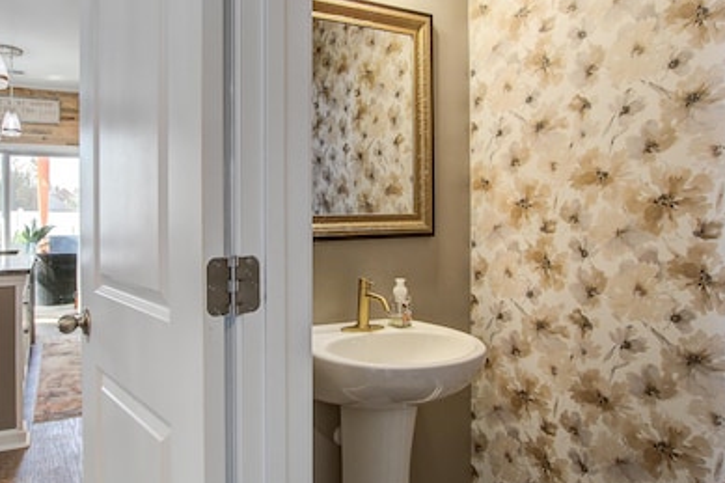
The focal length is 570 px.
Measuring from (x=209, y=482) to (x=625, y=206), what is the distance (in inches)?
48.0

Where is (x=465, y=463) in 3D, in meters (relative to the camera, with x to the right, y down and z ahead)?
(0.34, 0.75, 2.02)

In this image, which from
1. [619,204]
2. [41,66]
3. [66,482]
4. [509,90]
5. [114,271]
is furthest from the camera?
[41,66]

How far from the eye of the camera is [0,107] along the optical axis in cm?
554

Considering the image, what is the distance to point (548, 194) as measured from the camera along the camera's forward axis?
1727mm

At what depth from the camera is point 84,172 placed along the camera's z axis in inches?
53.1

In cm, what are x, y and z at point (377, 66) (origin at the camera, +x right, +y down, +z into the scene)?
(4, -55, 178)

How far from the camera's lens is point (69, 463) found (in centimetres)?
262

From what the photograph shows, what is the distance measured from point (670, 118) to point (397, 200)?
2.48 feet

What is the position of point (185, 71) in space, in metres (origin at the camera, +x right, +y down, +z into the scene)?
(-0.28, -0.26, 0.86)

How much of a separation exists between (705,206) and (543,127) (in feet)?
1.66

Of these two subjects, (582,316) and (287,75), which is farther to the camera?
(582,316)

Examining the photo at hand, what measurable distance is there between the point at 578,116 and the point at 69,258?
5.43 meters

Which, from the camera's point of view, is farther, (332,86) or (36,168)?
(36,168)

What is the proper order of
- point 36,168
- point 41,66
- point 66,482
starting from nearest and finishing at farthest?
point 66,482 → point 41,66 → point 36,168

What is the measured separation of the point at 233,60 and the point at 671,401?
1293 millimetres

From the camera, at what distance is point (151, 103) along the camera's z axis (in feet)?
3.25

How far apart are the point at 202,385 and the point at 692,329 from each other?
3.76ft

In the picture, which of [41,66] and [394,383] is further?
[41,66]

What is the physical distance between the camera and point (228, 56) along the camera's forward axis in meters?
0.83

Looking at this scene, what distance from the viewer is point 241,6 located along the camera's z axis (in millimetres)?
825

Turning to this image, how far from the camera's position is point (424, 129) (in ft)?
6.07

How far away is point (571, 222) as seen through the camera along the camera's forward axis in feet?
5.49
